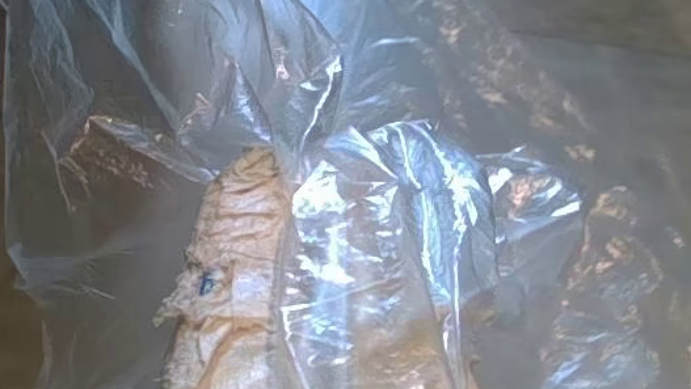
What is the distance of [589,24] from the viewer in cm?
133.3

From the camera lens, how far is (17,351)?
884 millimetres

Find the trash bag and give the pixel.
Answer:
(155,17)

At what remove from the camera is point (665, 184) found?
1098 millimetres

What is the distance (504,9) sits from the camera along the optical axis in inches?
53.38

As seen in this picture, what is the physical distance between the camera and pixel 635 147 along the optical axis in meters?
1.14

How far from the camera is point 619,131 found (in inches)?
45.82
